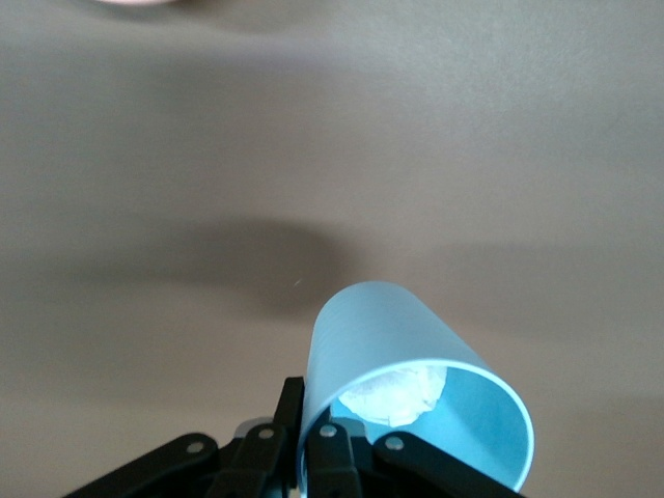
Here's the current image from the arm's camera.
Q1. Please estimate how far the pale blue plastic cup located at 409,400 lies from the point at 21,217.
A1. 10.2 in

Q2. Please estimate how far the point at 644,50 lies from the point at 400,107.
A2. 5.1 in

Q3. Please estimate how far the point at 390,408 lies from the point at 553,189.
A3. 6.5 in

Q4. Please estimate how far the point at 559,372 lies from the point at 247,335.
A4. 9.4 in

